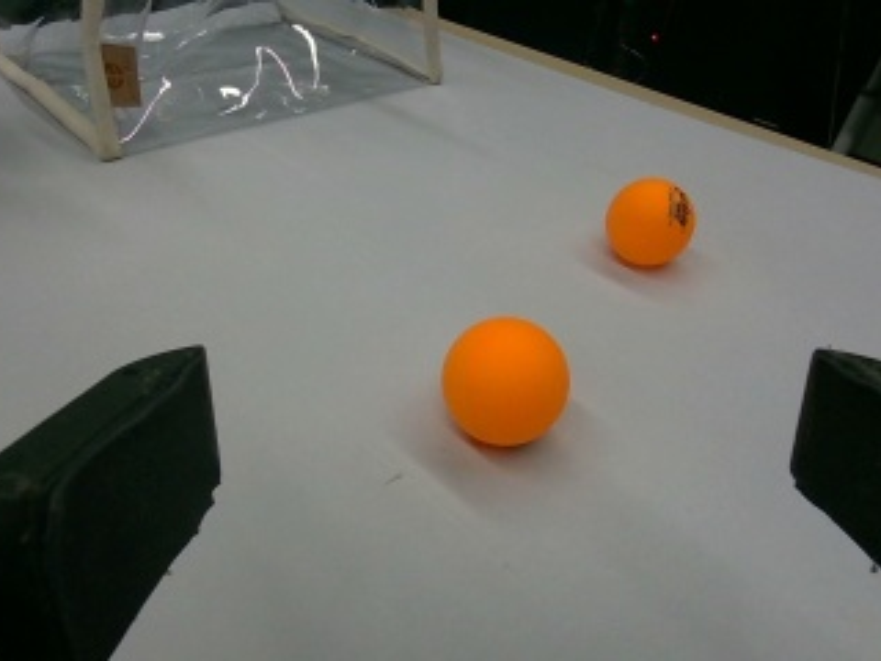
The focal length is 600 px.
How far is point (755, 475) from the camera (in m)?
0.195
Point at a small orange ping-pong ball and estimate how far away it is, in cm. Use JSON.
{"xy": [505, 367], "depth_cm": 17.4}
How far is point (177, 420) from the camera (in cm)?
7.4
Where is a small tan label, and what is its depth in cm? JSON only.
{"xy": [119, 56], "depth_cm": 31.6}
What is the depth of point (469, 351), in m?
0.181
